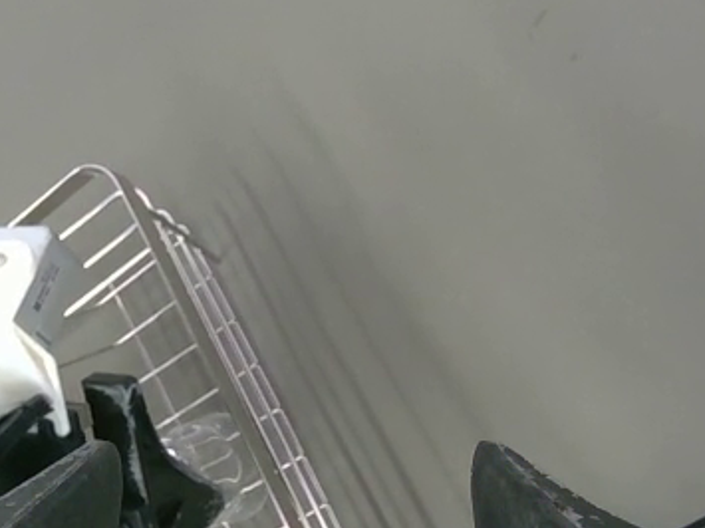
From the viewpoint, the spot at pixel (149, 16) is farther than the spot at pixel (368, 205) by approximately 0.076 meters.
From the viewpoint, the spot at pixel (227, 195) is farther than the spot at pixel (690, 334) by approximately 0.106 meters.
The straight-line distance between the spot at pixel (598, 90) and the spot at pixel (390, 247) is 0.137 meters.
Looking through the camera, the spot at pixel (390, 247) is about 0.452 meters away.
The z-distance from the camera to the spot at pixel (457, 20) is 0.457 meters.
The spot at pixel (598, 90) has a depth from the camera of 0.424 meters.
